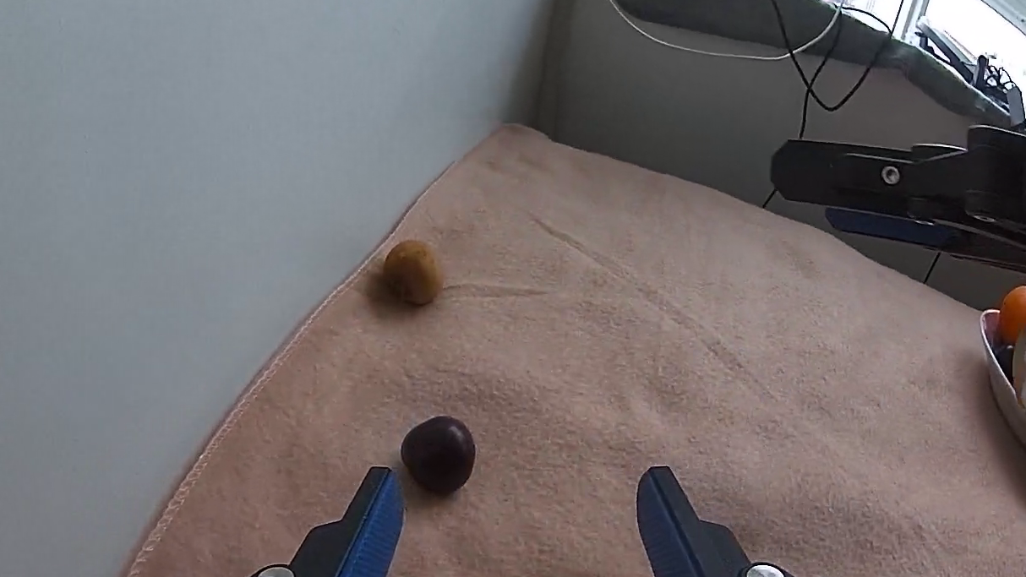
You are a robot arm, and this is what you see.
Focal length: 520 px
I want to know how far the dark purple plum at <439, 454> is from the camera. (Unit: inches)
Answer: About 6.4 inches.
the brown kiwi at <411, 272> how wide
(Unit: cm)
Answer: Somewhere near 3.1 centimeters.
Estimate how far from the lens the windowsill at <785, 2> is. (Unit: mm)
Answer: That's 379 millimeters.
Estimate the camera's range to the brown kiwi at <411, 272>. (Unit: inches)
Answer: 8.9 inches, roughly.
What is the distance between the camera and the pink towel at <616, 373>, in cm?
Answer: 22.5 centimeters from the camera.
